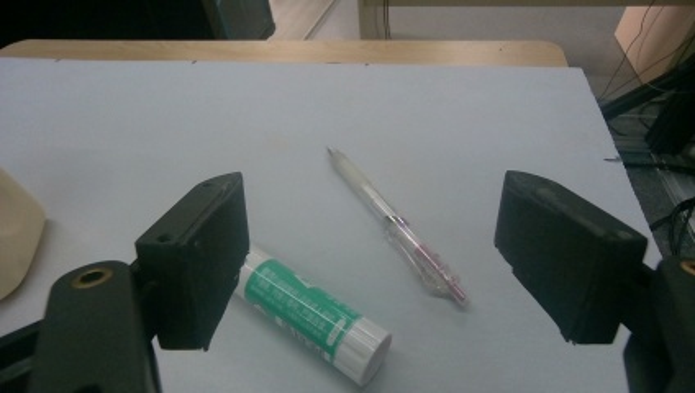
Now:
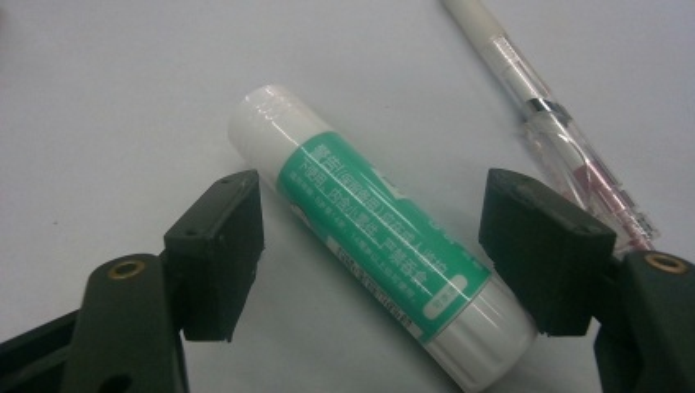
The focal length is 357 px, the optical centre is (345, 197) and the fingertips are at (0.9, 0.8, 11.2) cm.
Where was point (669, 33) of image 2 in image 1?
[464, 162]
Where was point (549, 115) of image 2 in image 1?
[395, 224]
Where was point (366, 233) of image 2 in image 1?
[293, 309]
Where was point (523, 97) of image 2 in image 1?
[383, 215]
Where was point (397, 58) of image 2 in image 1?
[310, 205]
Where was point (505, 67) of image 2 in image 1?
[371, 200]
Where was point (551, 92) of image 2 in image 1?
[396, 210]
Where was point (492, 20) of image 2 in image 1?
[361, 175]
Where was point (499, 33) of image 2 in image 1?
[365, 182]
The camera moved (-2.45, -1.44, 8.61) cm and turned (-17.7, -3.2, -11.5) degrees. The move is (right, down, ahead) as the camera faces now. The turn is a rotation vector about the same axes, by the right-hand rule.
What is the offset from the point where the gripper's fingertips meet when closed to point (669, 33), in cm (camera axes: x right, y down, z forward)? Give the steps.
In image 1: (464, 162)
Lens distortion: small
Corrected for the turn = (464, 162) rotated by (17.7, 3.2, 11.5) degrees = (513, 72)
Parallax in x = 513 - 669 = -156 px
Pixels from centre = 513 - 345 = 168 px
Depth = (focal length * move right - pixels from centre * move ahead) / parallax = (357 * (-2.45) - 168 * 8.61) / (-156) = (-874.65 - 1446.48) / (-156) = -2321.13 / (-156) = 14.9 cm
Right of the camera = (x - centre x) * depth / focal length = (669 - 345) * 14.9 / 357 = 13.5 cm
Down from the camera = (y - centre y) * depth / focal length = (33 - 197) * 14.9 / 357 = -6.8 cm
From the fingertips = (right, down, depth) - fingertips = (13.5, -6.8, 14.9) - (0.9, 0.8, 11.2) = (12.6, -7.6, 3.7) cm
Between the fingers? no
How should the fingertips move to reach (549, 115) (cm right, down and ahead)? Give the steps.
In image 1: (395, 224)
Lens distortion: small
Corrected for the turn = (395, 224) rotated by (17.7, 3.2, 11.5) degrees = (421, 125)
Parallax in x = 421 - 549 = -128 px
Pixels from centre = 421 - 345 = 76 px
Depth = (focal length * move right - pixels from centre * move ahead) / parallax = (357 * (-2.45) - 76 * 8.61) / (-128) = (-874.65 - 654.36) / (-128) = -1529.01 / (-128) = 11.9 cm
Right of the camera = (x - centre x) * depth / focal length = (549 - 345) * 11.9 / 357 = 6.8 cm
Down from the camera = (y - centre y) * depth / focal length = (115 - 197) * 11.9 / 357 = -2.7 cm
From the fingertips = (right, down, depth) - fingertips = (6.8, -2.7, 11.9) - (0.9, 0.8, 11.2) = (5.9, -3.5, 0.7) cm
Between the fingers? no
